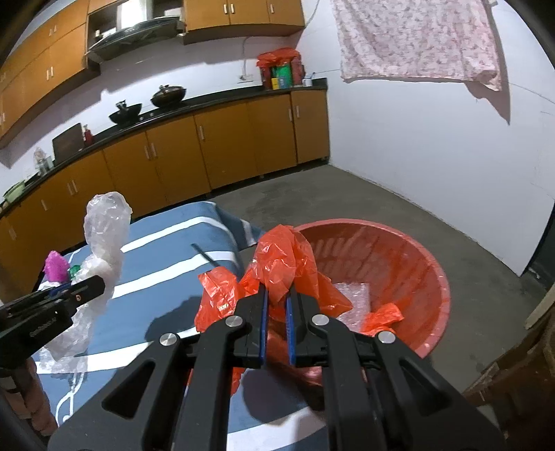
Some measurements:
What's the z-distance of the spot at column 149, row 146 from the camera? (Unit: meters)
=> 1.280 m
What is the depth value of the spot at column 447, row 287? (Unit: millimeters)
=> 207 mm
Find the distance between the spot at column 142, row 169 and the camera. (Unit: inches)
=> 52.4 in
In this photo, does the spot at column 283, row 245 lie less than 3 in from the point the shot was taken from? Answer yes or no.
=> no
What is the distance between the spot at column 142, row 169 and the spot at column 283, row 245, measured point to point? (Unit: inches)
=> 64.5 in
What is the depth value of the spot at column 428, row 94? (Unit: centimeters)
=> 81.9 cm
